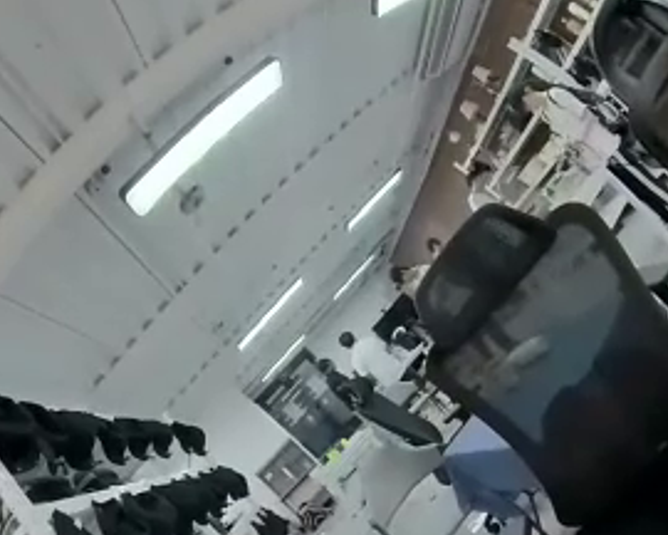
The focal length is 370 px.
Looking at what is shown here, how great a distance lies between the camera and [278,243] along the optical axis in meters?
4.959

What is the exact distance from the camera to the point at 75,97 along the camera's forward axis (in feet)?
5.454

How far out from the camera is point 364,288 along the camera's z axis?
6537 millimetres

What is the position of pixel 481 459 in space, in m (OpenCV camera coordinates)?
(0.529, 0.599, 1.161)

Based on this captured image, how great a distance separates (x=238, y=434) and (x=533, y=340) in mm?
4922

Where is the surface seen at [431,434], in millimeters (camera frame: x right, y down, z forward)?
(560, 849, 1905)

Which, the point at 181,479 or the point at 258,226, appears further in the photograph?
the point at 258,226

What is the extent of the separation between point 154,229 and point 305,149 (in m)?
1.977

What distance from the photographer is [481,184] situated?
18.607 ft

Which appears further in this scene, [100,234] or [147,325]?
[147,325]

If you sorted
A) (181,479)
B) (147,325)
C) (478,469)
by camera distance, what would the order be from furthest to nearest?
(147,325) > (181,479) > (478,469)

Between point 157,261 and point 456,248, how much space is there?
2.683m

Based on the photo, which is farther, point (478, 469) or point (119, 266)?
point (119, 266)

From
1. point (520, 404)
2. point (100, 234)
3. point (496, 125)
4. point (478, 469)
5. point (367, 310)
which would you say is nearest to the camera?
point (520, 404)

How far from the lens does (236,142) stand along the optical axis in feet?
10.125

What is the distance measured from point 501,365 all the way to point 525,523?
1.189ft

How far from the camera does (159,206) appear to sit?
2676mm

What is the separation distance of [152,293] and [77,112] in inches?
71.35

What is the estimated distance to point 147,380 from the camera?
3909 mm

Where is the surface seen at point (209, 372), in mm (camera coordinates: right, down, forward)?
(-1805, 1480, 5143)

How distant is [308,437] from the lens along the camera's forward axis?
5099 millimetres

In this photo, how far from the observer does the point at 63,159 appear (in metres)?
1.692

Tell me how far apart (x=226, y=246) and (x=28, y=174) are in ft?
7.613
